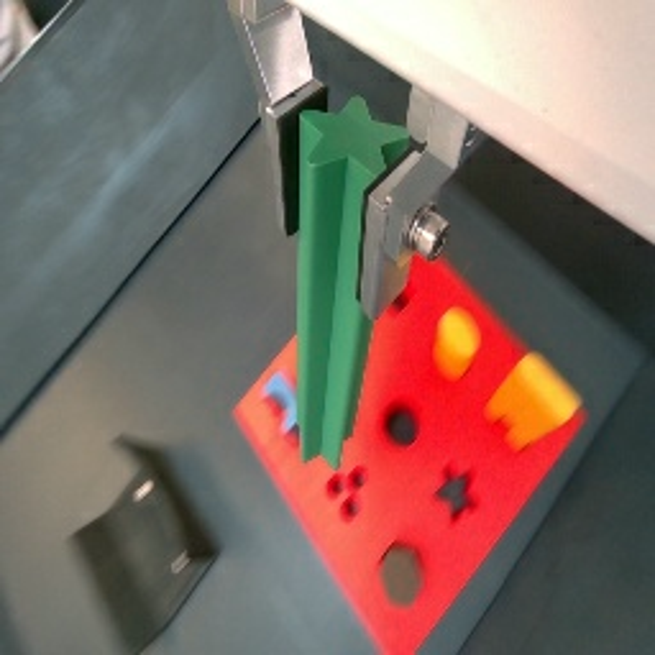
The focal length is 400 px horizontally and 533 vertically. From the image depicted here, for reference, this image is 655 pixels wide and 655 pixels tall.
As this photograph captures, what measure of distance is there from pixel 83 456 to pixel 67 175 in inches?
10.21

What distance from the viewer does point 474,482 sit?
34.8 cm

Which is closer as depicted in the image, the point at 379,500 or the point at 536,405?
the point at 536,405

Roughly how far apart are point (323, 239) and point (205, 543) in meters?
0.35

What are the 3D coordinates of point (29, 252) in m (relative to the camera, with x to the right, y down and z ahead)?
(-0.357, -0.070, 0.485)

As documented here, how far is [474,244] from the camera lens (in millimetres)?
453

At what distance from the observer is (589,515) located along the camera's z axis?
1.125 feet

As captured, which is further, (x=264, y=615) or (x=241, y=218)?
(x=241, y=218)

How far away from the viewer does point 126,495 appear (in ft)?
1.48

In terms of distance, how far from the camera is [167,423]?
47.0cm

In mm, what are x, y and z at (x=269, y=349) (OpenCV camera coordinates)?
(-59, 19, 469)

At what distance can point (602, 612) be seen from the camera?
0.30m

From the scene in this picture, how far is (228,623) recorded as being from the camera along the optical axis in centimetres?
40.3

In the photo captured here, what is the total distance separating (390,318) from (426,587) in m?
0.18

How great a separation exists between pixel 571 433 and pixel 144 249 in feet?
1.67

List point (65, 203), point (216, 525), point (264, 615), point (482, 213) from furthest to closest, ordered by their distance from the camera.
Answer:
1. point (65, 203)
2. point (482, 213)
3. point (216, 525)
4. point (264, 615)

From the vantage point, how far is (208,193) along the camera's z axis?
1.784 ft

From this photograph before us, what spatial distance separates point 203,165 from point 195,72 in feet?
0.29

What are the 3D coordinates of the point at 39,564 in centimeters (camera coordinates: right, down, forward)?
(-32.4, 20.5, 45.6)

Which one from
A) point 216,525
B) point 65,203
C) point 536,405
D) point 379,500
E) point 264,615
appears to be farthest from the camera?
point 65,203

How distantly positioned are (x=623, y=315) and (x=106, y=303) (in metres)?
0.59

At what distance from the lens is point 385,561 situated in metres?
0.30

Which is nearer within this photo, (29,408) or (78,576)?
(78,576)
